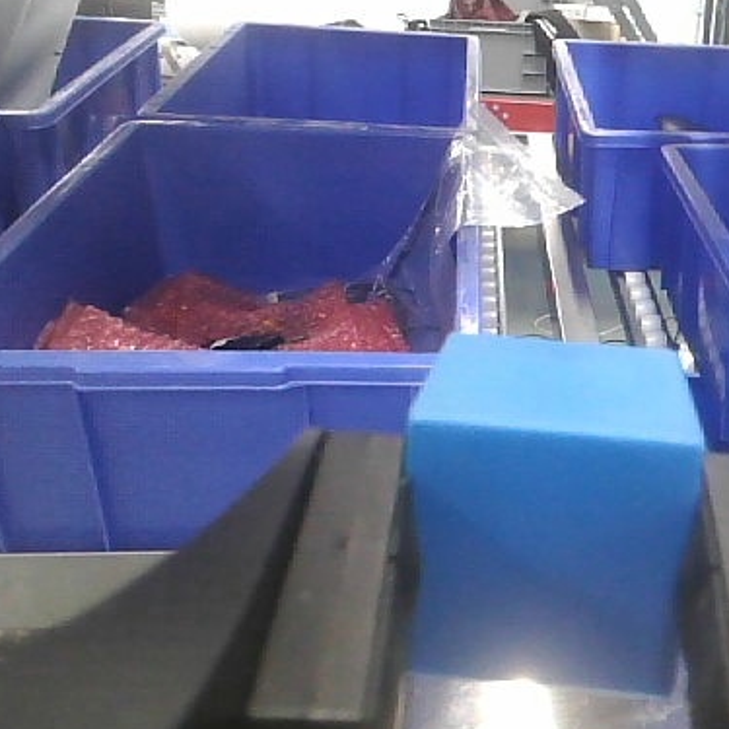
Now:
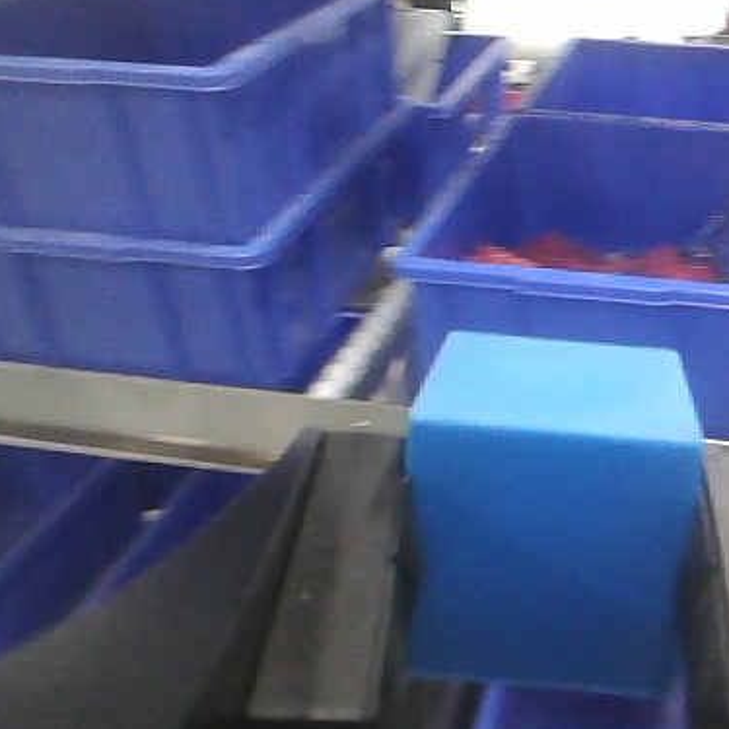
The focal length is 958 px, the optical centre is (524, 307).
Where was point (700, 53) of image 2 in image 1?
[396, 41]
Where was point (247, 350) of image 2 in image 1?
out of view
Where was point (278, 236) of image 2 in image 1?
out of view
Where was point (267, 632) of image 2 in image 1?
on the gripper
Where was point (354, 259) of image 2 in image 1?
out of view
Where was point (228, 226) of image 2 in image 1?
out of view
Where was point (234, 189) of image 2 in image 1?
out of view
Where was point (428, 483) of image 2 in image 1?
on the gripper
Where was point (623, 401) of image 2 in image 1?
moved
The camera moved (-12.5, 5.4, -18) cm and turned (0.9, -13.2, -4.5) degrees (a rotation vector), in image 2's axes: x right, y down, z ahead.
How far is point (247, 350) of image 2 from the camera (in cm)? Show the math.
Same point in image 1: out of view, so can't triangulate
Estimated depth ≈ 90.0 cm
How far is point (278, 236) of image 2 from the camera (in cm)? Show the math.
Same point in image 1: out of view, so can't triangulate
Estimated depth ≈ 86.5 cm
